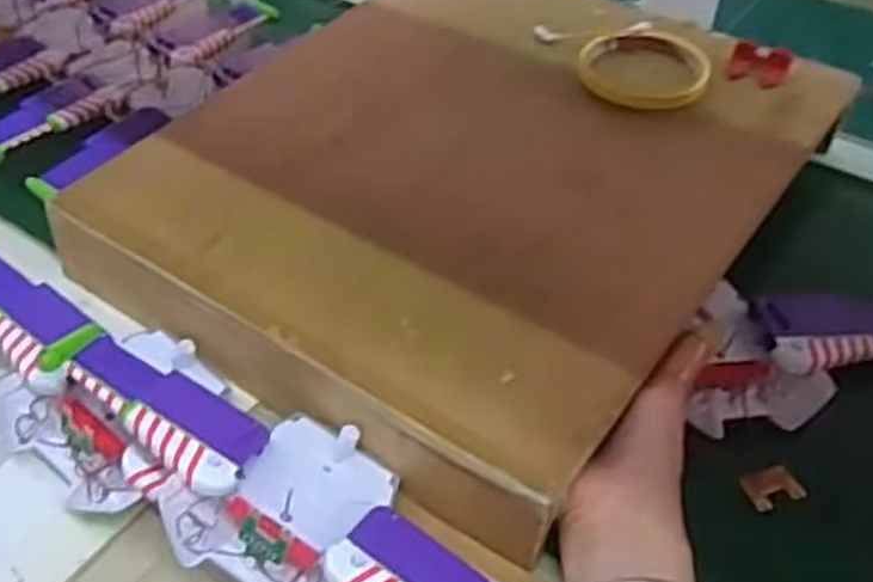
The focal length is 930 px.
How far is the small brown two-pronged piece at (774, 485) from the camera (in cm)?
48.2
